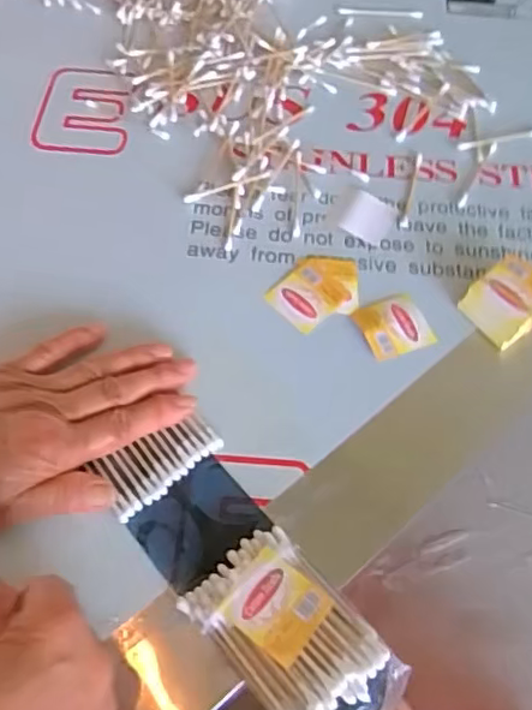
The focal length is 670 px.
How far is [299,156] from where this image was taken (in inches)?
19.26

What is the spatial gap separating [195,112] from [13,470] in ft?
0.996

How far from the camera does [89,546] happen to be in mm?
351

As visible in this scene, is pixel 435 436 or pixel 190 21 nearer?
pixel 435 436

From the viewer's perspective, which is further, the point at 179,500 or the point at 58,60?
the point at 58,60

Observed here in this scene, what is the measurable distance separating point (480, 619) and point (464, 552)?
0.076 m

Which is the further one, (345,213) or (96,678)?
(345,213)

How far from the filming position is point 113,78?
52.7 cm

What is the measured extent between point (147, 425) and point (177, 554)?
0.230ft

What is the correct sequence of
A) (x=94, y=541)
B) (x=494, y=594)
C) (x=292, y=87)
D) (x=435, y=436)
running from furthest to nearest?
(x=494, y=594)
(x=292, y=87)
(x=435, y=436)
(x=94, y=541)

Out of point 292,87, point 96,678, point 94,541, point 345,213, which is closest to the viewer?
point 96,678

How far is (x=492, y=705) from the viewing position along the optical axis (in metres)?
0.731

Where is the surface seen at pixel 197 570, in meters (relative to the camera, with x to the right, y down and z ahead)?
(-0.035, 0.109, 0.346)

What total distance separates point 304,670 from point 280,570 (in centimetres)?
4.6

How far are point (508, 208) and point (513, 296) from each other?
9.9 centimetres

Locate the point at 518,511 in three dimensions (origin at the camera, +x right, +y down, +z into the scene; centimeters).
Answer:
(31.1, 19.2, 83.5)

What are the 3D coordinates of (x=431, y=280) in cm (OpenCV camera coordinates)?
(11.0, -5.0, 44.6)

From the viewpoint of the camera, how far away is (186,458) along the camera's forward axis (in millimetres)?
375

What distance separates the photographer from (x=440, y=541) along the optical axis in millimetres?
818

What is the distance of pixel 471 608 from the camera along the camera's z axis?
782mm

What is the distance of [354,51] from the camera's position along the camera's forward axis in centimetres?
54.9

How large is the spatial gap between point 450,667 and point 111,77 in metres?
0.688

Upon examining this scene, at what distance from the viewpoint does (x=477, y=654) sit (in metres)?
0.756
